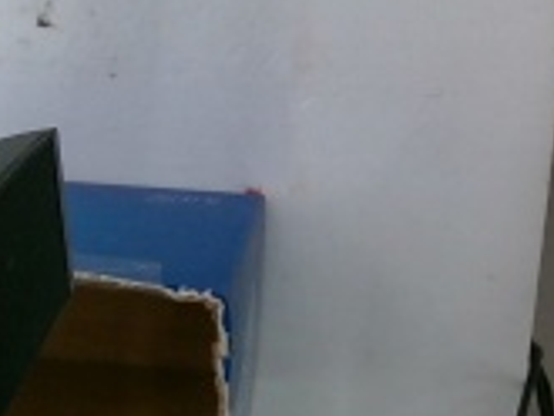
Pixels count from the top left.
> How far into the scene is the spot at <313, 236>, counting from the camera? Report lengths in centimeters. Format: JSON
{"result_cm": 36.4}
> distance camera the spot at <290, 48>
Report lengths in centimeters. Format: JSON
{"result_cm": 34.8}
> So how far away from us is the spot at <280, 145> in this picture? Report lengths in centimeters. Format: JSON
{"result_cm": 35.7}
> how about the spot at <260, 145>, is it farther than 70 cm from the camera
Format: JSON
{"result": false}
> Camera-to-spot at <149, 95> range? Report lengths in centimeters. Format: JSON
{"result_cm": 35.6}
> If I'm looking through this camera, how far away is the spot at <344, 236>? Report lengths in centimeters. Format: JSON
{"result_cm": 36.3}
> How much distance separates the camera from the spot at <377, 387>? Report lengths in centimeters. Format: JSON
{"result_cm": 37.6}
